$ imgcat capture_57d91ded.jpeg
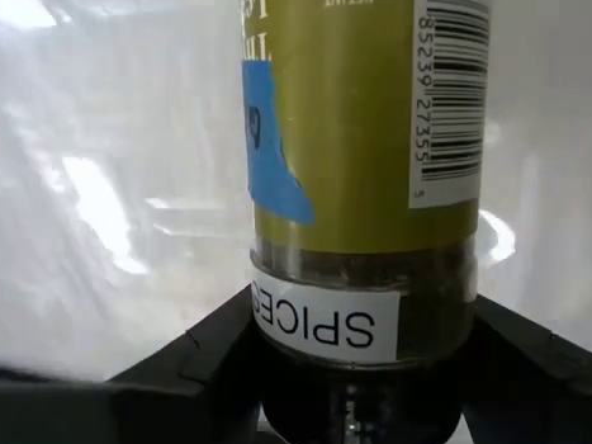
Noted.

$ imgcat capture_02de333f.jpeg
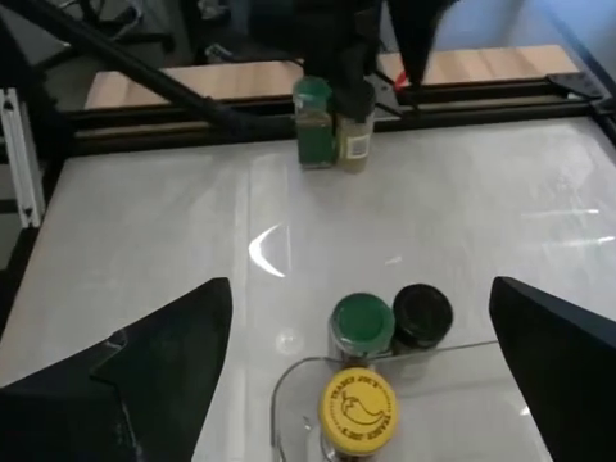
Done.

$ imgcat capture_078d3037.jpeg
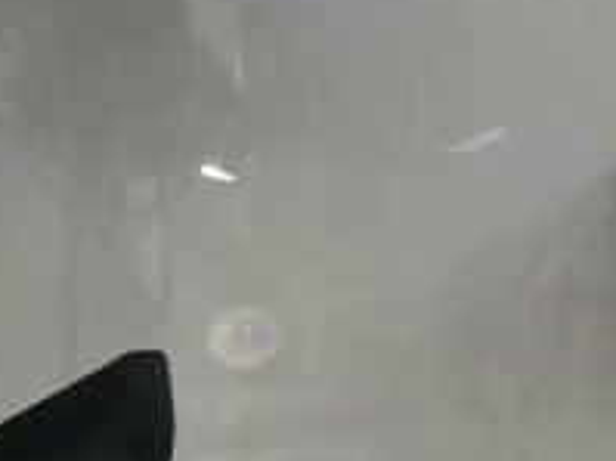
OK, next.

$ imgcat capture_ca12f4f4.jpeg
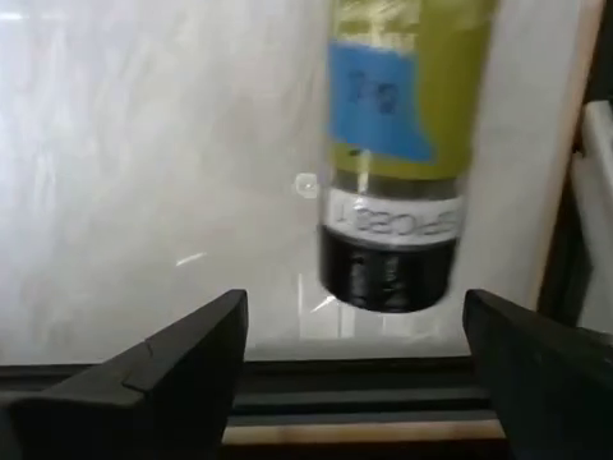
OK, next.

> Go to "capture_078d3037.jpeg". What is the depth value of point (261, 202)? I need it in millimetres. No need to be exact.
418
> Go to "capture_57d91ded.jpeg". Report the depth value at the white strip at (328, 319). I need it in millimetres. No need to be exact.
66
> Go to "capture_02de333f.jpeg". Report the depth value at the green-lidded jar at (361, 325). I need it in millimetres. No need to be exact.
290
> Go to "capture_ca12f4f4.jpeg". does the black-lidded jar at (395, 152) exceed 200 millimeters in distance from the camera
Nope
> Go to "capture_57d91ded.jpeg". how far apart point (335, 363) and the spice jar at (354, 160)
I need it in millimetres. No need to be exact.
33
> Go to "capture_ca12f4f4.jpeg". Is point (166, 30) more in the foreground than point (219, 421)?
Nope
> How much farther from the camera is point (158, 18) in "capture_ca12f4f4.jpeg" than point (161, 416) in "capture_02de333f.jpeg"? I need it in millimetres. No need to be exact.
64
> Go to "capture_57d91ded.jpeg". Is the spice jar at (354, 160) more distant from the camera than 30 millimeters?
Yep
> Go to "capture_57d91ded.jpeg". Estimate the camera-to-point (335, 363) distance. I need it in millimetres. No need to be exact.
68
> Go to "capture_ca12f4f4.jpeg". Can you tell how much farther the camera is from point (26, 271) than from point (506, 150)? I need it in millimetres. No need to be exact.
27
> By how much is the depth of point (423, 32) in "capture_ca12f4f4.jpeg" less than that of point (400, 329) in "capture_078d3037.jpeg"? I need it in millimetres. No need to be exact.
299
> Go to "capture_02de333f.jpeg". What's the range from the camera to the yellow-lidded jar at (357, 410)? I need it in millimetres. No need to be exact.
250
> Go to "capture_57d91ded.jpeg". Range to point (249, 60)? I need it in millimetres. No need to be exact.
67
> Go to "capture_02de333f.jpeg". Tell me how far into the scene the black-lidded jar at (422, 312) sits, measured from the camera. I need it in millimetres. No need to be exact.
297
